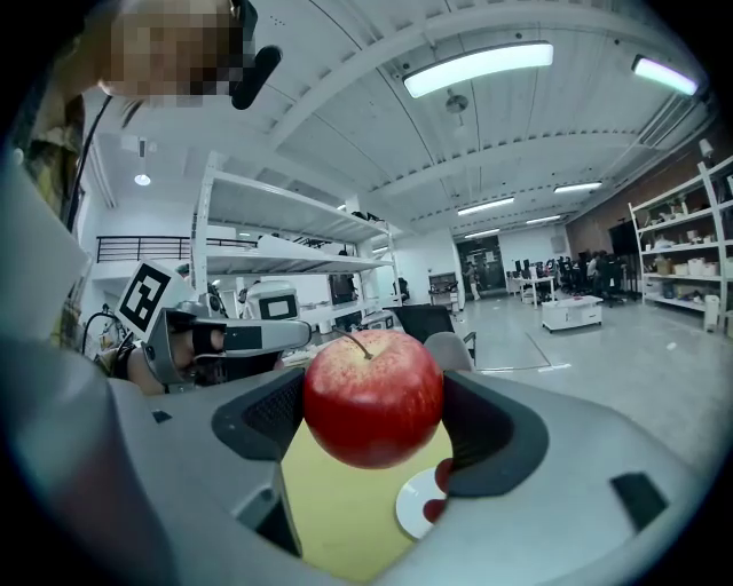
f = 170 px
Input: Please tell me the depth of the spot at pixel x=457, y=190 as seen from the camera. Answer in m.
Output: 3.15
Input: Who's closer to the camera, the spot at pixel x=383, y=215 or the spot at pixel x=441, y=298?
Output: spot at pixel x=383, y=215
Input: From where the camera stands, is the spot at pixel x=266, y=153 or the spot at pixel x=275, y=347 closer?
Output: spot at pixel x=275, y=347
Input: Let me know whether the spot at pixel x=364, y=321 is farther from the camera than 1m.
Output: Yes.
Input: Depth estimate for the spot at pixel x=325, y=263, please. Answer in m.
Output: 1.49
